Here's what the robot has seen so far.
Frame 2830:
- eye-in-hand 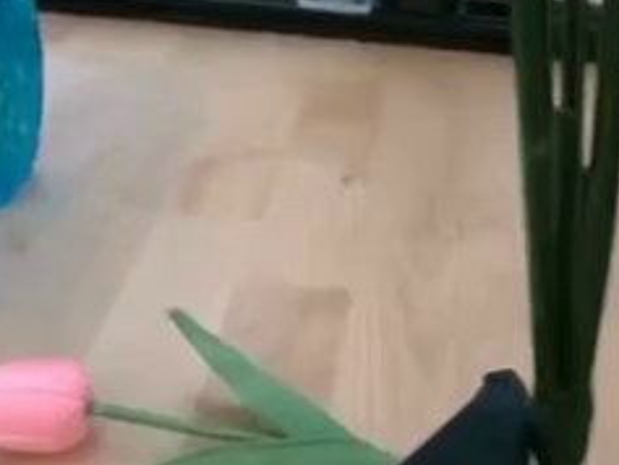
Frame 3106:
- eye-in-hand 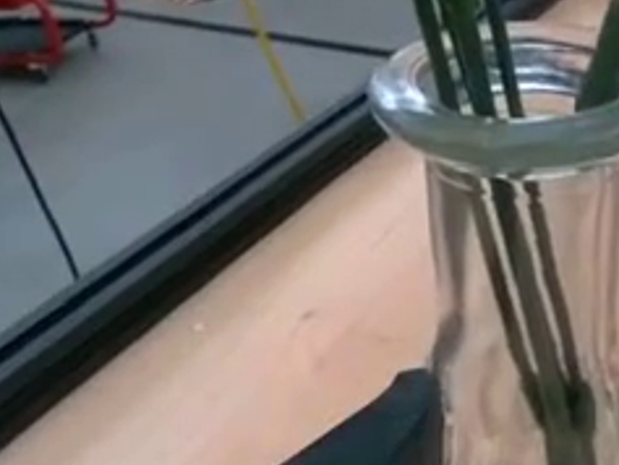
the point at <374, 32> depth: 306 cm
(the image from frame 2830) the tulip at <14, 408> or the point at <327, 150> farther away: the point at <327, 150>
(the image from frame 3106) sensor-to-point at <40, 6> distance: 295 cm
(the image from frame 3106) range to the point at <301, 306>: 31 cm
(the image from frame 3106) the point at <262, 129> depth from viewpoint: 246 cm
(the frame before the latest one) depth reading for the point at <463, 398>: 32 cm
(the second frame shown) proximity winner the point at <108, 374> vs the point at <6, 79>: the point at <108, 374>
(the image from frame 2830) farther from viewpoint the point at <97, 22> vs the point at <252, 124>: the point at <97, 22>
